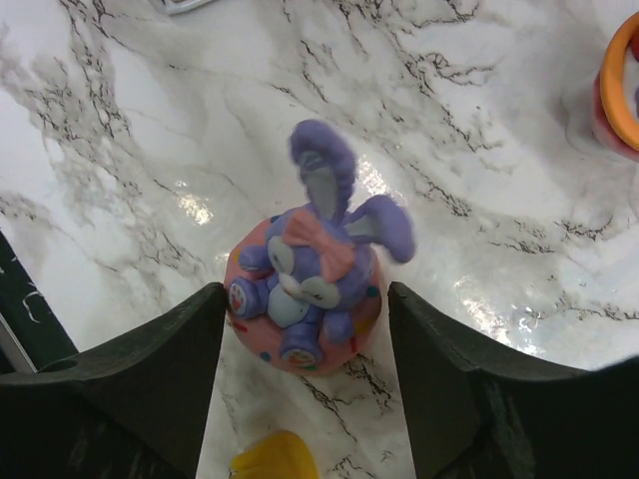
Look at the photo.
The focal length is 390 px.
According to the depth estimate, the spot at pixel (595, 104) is 12.1 centimeters from the camera.
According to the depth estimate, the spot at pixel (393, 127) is 16.4 centimeters from the camera.
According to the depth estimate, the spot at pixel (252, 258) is 13.0 centimeters from the camera.
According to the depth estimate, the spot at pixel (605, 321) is 15.2 centimeters from the camera.
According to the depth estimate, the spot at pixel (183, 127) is 17.4 centimeters from the camera.
